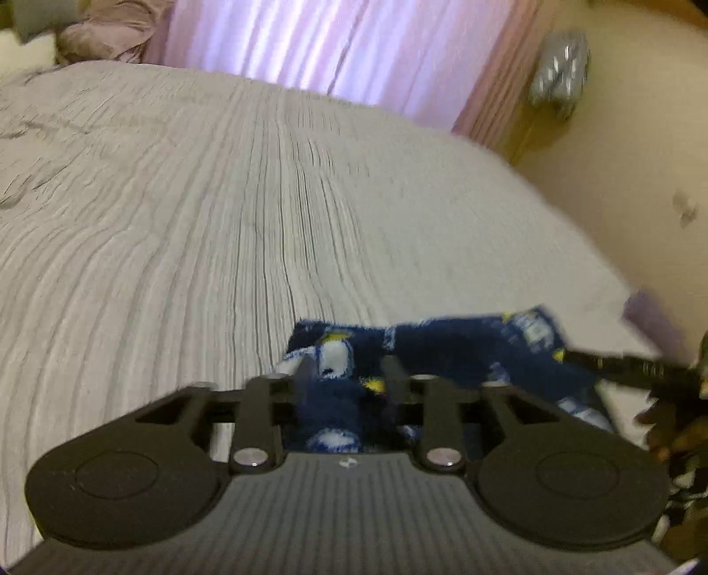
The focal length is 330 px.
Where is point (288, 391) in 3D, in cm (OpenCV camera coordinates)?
(-2.0, 3.7, 9.6)

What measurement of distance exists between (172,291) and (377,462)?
218 mm

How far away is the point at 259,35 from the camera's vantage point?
1.197 m

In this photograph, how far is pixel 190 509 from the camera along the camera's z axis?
0.040 meters

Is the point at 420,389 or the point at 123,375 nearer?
the point at 420,389

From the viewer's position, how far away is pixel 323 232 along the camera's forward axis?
0.376 meters

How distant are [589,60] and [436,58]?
3.569 feet

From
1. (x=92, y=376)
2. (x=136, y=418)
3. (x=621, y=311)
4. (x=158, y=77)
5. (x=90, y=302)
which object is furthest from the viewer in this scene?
(x=158, y=77)

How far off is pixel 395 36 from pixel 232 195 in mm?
1518

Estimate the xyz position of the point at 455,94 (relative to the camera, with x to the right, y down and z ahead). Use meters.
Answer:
(0.580, -1.014, 1.572)

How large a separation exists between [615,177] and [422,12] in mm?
1342

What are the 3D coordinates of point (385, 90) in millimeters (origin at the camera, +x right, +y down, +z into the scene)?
(173, -975, 1524)

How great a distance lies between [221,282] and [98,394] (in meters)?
0.141

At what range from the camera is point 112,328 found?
0.171 m

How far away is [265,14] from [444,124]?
1.146 m

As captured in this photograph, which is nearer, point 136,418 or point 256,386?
point 136,418

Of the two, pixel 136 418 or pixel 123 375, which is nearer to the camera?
pixel 136 418

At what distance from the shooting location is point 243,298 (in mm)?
254

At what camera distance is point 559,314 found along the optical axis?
42.6cm

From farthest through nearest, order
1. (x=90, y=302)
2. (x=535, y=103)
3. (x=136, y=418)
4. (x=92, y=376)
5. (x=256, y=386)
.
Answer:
(x=535, y=103) → (x=90, y=302) → (x=92, y=376) → (x=256, y=386) → (x=136, y=418)

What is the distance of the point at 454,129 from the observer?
169.6 centimetres

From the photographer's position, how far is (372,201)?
0.483m

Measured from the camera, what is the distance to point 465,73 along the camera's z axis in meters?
1.495
